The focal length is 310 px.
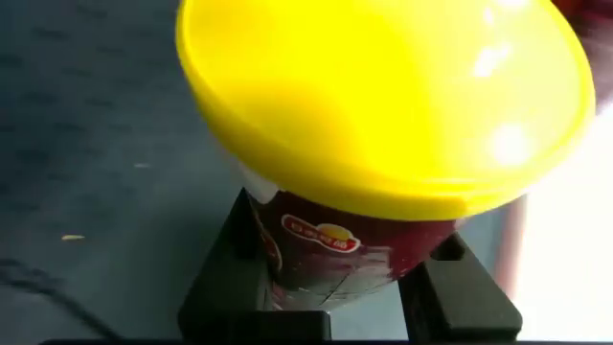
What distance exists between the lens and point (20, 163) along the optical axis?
8.06 inches

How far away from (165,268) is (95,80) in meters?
0.15

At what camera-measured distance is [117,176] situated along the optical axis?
0.892ft

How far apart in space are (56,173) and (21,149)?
2.9 cm

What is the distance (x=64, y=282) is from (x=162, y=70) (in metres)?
0.18

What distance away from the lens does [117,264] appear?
24.0 centimetres

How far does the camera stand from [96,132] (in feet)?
0.80

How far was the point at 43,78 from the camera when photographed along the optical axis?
0.656ft

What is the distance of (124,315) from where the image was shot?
22.0cm

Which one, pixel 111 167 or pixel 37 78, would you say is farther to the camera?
pixel 111 167

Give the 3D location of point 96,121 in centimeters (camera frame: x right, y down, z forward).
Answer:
(-16.1, -4.6, 24.0)

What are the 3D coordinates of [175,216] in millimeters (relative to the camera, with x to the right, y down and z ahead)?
(-109, 29, 262)

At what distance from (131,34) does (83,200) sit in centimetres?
13.6

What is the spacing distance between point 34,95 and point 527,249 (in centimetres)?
37.4

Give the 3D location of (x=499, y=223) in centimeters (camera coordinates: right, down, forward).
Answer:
(15.5, 3.4, 25.8)

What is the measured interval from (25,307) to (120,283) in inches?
2.51

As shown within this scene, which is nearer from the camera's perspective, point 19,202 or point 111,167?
point 19,202

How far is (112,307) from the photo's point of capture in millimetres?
224

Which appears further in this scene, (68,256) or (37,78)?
(68,256)

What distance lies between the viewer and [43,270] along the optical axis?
238 millimetres

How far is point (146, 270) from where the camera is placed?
23.8 cm
